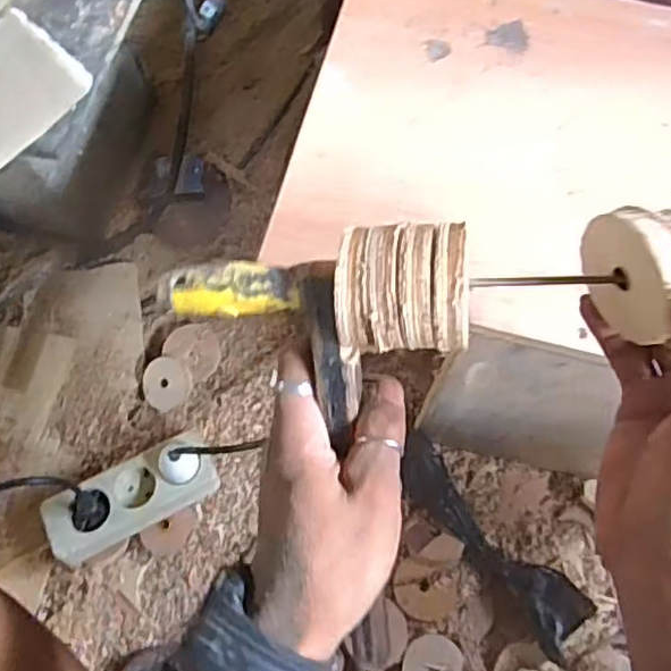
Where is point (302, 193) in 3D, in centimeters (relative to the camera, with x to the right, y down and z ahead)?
(-2.2, -9.3, 43.7)

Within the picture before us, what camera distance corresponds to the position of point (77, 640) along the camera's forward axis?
0.666m

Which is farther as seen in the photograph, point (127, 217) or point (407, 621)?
point (127, 217)

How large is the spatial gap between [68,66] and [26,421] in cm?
39.6

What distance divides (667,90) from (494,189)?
15.6 centimetres

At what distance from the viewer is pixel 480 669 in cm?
61.8

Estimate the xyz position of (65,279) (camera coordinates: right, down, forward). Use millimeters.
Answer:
(-320, -68, 796)

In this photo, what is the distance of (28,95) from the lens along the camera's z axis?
0.486 metres

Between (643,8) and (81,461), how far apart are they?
658 millimetres

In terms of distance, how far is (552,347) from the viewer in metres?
0.411

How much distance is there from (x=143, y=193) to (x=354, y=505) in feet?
2.148

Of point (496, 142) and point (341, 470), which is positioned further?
point (496, 142)

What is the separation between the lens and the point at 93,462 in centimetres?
70.8

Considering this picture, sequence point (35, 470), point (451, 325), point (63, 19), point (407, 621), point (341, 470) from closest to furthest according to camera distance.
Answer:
point (451, 325) → point (341, 470) → point (63, 19) → point (407, 621) → point (35, 470)

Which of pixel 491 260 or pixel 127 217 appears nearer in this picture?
pixel 491 260

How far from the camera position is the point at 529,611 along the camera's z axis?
621 mm

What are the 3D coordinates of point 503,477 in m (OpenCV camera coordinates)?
(0.159, 0.131, 0.680)

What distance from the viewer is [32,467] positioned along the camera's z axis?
0.712 meters

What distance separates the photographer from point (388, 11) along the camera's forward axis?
50.1 centimetres

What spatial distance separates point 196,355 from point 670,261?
0.554 meters

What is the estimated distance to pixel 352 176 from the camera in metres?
0.441

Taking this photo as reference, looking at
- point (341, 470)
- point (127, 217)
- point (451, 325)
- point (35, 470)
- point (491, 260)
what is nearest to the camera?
point (451, 325)

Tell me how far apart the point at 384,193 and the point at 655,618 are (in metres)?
0.274
